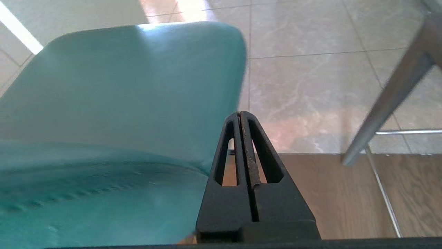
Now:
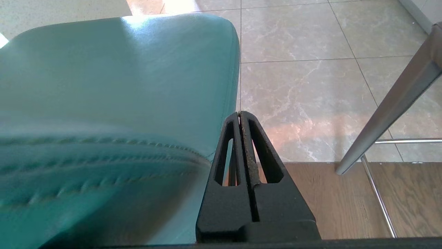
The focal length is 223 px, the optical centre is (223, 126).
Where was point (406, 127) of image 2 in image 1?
[416, 119]
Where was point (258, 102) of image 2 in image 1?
[266, 96]
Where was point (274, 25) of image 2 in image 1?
[283, 20]
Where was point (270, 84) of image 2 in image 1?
[278, 78]
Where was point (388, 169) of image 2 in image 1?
[395, 160]
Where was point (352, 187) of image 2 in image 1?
[357, 177]
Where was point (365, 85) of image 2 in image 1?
[374, 78]
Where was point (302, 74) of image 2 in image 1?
[310, 68]
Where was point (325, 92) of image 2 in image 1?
[333, 85]
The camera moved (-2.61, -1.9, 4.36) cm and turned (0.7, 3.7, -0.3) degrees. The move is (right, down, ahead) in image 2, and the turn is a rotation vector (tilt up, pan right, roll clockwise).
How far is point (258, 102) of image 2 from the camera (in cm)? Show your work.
In image 1: (266, 96)
Lens distortion: small
With the camera's turn undone = (266, 96) rotated by (-0.7, -3.7, 0.3) degrees = (251, 99)
Disparity in x = 251 - 258 = -7 px, too small to triangulate
Depth ≈ 108.2 cm
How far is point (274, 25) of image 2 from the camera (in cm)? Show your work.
In image 1: (283, 20)
Lens distortion: small
With the camera's turn undone = (283, 20) rotated by (-0.7, -3.7, 0.3) degrees = (268, 25)
Disparity in x = 268 - 274 = -6 px, too small to triangulate
Depth ≈ 146.3 cm
